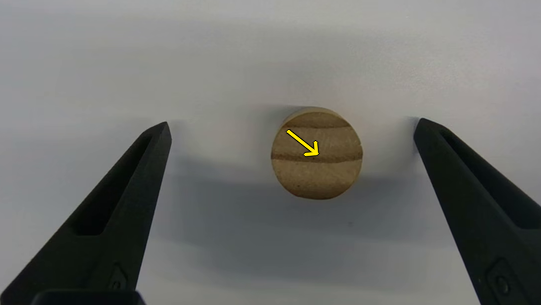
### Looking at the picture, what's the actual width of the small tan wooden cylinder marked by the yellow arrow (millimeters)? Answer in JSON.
{"estimate_mm": 31}

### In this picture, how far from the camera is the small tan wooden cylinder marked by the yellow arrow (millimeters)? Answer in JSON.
{"estimate_mm": 111}

